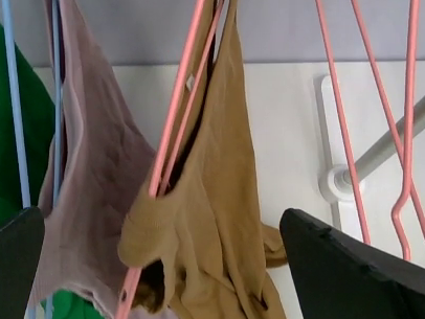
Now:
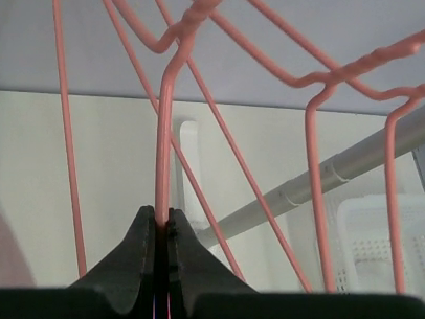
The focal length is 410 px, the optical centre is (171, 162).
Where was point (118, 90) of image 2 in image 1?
[259, 56]
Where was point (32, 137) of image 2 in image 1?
hidden
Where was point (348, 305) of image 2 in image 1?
on the gripper
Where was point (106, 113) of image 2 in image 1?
[249, 77]
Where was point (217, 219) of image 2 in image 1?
[361, 165]
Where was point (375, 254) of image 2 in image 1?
out of view
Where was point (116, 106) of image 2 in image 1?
[258, 71]
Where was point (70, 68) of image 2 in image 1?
hidden
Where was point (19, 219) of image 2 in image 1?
hidden
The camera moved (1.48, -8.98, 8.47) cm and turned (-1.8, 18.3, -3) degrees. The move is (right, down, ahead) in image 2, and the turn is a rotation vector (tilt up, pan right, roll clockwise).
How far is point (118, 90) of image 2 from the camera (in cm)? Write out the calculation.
In image 1: (259, 56)
Lens distortion: small
Without the rotation = (259, 56) rotated by (1.8, -18.3, 3) degrees = (132, 45)
Shift in y = 45 - 90 = -45 px
Pixels from centre = 45 - 162 = -117 px
Depth = (focal length * move down - pixels from centre * move ahead) / shift = (410 * (-8.98) - (-117) * 8.47) / (-45) = (-3681.8 - (-990.99)) / (-45) = -2690.81 / (-45) = 59.8 cm
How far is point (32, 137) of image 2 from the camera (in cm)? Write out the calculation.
In image 1: hidden, so can't triangulate
Depth ~ 54.3 cm
